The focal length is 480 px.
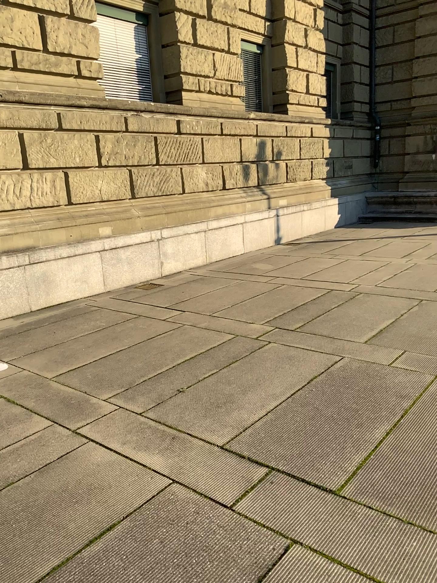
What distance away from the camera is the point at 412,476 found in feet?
8.10

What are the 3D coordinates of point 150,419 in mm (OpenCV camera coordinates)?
(-456, 907, 3264)

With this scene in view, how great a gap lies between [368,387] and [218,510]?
1.67 meters

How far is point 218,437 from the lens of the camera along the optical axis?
3014mm

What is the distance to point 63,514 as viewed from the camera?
2375mm

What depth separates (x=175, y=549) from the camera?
2111mm

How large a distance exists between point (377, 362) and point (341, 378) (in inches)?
18.0

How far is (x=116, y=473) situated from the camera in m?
2.66

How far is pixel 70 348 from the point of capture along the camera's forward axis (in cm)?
472

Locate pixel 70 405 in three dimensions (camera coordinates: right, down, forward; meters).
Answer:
(-1.08, 0.88, 3.53)

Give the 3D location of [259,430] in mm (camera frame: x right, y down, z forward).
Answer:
(265, 920, 3051)

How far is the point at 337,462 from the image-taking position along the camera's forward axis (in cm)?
269

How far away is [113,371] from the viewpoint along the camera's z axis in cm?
412

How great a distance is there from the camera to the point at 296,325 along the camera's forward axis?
498 centimetres

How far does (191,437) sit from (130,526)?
810mm

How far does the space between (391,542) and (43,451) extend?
2.03 m

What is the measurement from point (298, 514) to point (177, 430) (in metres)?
1.16
